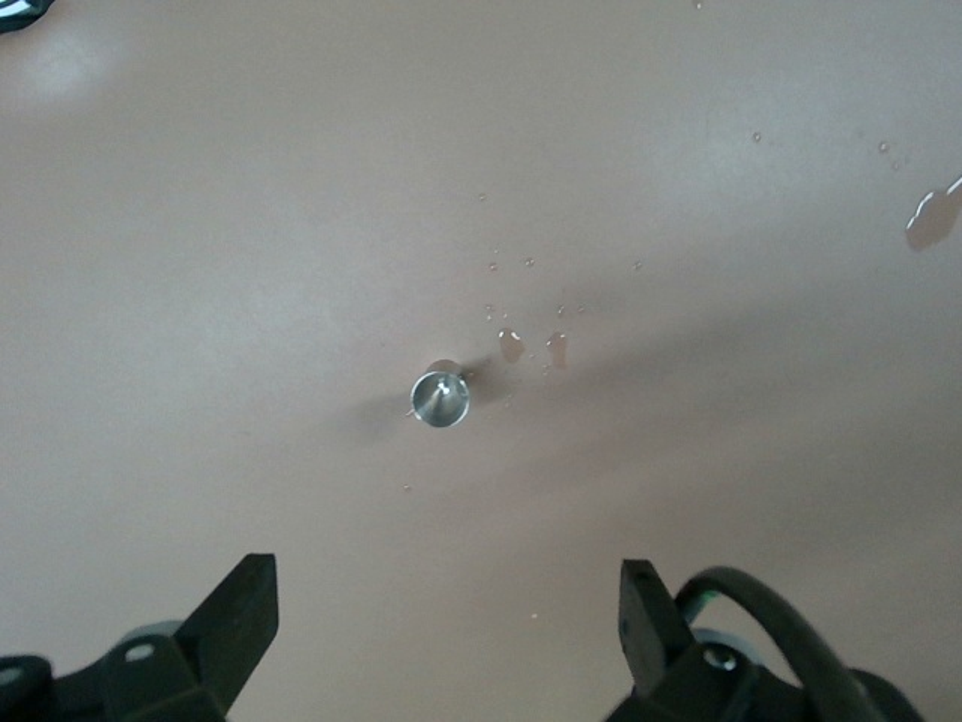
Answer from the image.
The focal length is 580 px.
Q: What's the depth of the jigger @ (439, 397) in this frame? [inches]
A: About 19.8 in.
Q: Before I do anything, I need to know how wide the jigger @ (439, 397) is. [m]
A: About 0.050 m.
